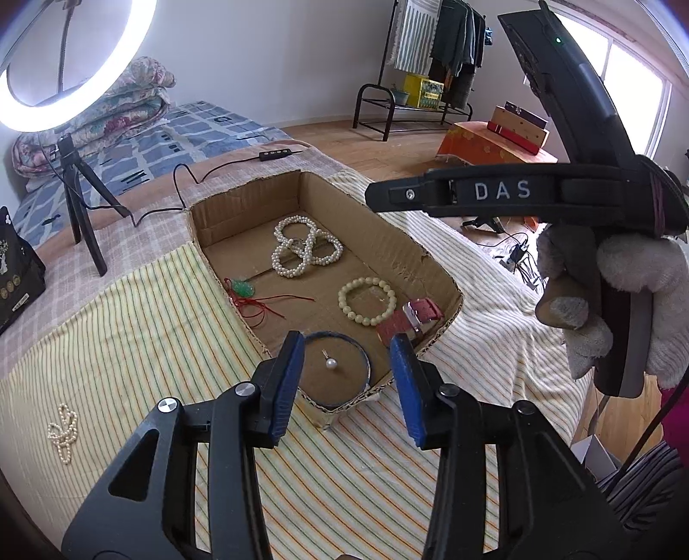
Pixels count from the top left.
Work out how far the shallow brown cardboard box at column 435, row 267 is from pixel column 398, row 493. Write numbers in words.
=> Two hundred two millimetres
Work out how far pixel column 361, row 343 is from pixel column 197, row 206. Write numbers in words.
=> Two hundred twenty-five millimetres
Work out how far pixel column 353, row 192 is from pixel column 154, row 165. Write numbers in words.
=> Five hundred two millimetres
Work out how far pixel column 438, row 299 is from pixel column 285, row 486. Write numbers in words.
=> Two hundred thirteen millimetres
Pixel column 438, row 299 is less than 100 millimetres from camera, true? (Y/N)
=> N
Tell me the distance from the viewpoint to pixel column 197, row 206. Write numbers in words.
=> Two hundred fifty-four millimetres
